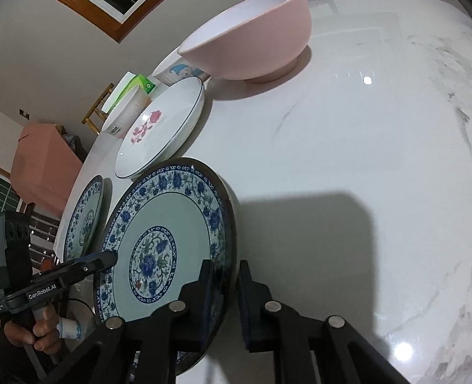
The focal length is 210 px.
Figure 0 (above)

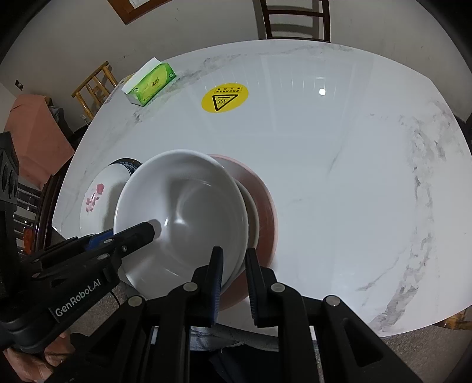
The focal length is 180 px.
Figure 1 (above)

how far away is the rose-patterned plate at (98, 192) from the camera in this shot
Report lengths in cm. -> 29.9cm
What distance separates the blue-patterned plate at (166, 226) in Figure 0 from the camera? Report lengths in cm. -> 17.3cm
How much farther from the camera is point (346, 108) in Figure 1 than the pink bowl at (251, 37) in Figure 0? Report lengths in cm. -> 11.5cm
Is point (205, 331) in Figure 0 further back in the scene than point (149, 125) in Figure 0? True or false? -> false
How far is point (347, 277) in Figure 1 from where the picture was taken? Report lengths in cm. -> 17.4cm
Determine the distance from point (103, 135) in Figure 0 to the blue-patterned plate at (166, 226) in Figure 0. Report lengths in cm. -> 67.5cm
